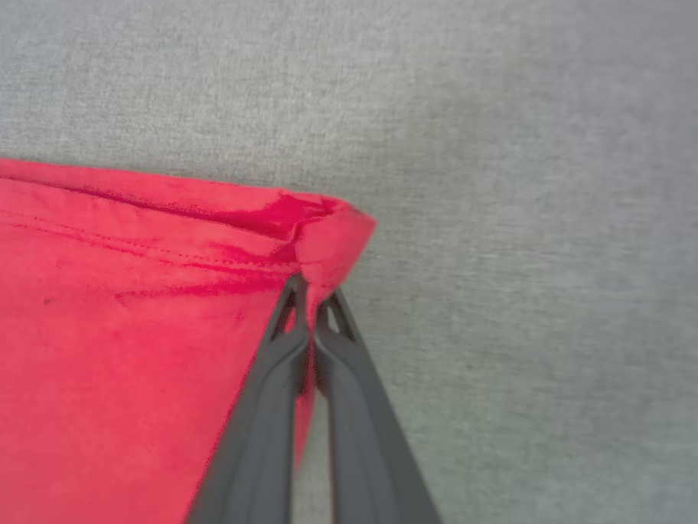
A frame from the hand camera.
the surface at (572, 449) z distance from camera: 0.153m
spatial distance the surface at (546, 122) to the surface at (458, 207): 0.053m
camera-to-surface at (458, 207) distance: 0.157m
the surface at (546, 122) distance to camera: 0.164m
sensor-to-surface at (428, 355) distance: 0.152m
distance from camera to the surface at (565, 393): 0.154m
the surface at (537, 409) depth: 0.153m
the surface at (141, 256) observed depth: 0.147m
